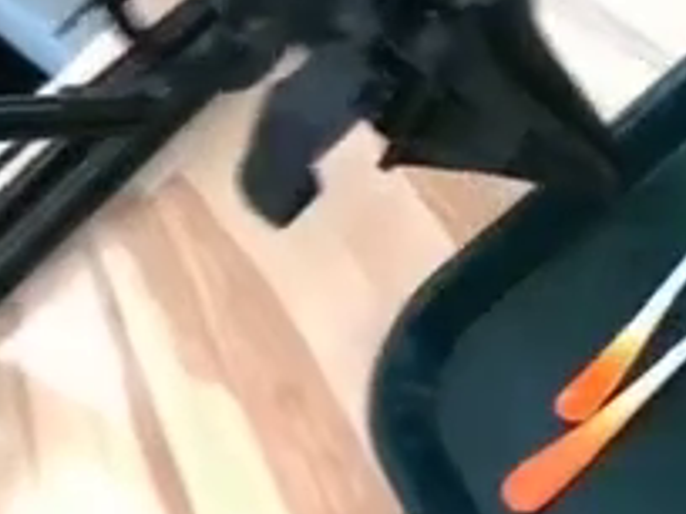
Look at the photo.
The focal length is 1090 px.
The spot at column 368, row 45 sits 38 cm from the camera.
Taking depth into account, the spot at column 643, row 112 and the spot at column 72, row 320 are 43 cm apart.
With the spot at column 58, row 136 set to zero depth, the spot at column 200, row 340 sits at -14 cm.
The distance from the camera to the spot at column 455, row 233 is 56 cm.
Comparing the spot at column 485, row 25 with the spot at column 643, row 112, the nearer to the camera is the spot at column 485, row 25.
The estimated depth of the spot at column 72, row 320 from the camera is 75 cm.
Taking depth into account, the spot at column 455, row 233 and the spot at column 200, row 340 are 18 cm apart.
